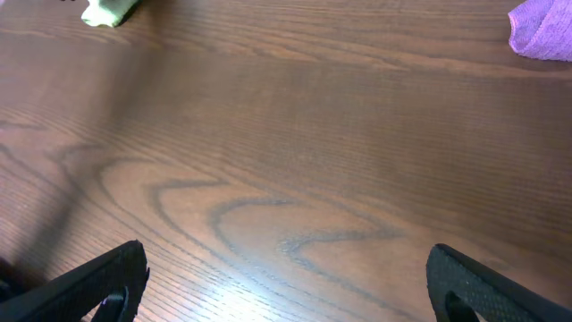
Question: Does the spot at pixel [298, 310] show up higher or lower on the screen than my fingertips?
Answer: lower

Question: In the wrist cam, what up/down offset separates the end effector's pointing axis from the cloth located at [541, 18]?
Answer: 0.080 meters up

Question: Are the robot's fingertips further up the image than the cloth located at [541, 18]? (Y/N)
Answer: N

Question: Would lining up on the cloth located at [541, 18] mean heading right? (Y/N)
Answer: Y

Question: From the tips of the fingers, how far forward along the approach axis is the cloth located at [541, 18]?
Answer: 0.231 meters

